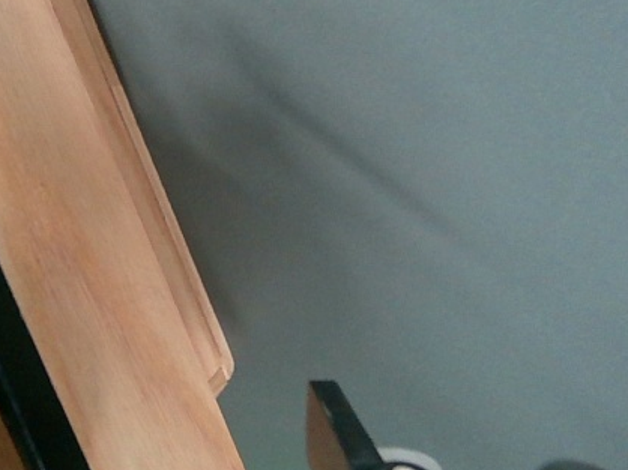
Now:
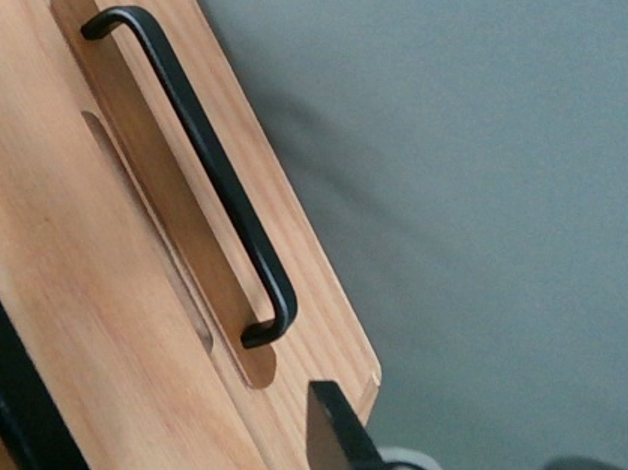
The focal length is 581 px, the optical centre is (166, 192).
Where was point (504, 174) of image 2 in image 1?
[332, 216]
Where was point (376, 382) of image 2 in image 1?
[226, 376]
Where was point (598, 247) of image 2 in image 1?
[398, 284]
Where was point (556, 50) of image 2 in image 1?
[373, 120]
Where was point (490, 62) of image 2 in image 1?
[325, 122]
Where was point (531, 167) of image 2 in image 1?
[352, 213]
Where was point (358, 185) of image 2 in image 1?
[223, 210]
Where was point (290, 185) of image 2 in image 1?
[170, 203]
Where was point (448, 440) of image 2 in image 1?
[285, 430]
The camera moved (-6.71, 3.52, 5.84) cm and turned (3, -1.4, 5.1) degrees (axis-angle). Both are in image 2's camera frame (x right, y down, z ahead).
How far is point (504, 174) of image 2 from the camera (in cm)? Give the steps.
In image 1: (332, 216)
Lens distortion: small
Without the rotation = (332, 216) rotated by (-3, 1.4, -5.1) degrees = (351, 231)
Disparity in x = 351 - 504 = -153 px
Pixels from centre = 351 - 166 = 185 px
Depth = (focal length · move right - pixels from centre · move ahead) / disparity = (581 · (-6.71) - 185 · 5.84) / (-153) = (-3898.51 - 1080.4) / (-153) = -4978.91 / (-153) = 32.5 cm
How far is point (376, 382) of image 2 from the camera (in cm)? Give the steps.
In image 1: (226, 376)
Lens distortion: small
Without the rotation = (226, 376) rotated by (-3, 1.4, -5.1) degrees = (259, 404)
Disparity in x = 259 - 376 = -117 px
Pixels from centre = 259 - 166 = 93 px
Depth = (focal length · move right - pixels from centre · move ahead) / disparity = (581 · (-6.71) - 93 · 5.84) / (-117) = (-3898.51 - 543.12) / (-117) = -4441.63 / (-117) = 38.0 cm
